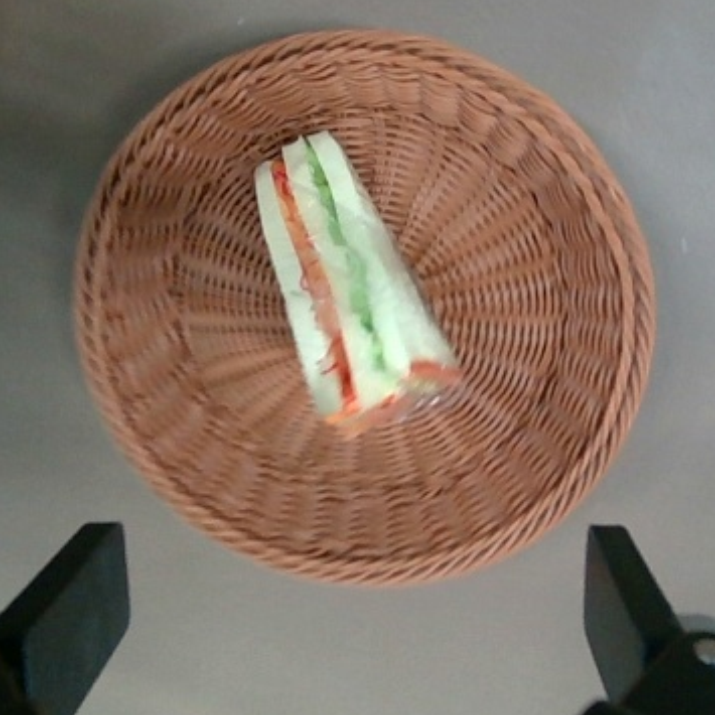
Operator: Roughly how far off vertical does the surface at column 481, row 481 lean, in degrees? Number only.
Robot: 33
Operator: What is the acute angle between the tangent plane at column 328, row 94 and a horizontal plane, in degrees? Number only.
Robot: 61
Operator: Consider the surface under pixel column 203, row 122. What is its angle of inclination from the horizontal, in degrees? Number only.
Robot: 62
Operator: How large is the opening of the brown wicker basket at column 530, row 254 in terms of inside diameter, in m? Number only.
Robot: 0.274
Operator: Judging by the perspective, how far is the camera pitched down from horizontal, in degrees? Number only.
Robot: 68
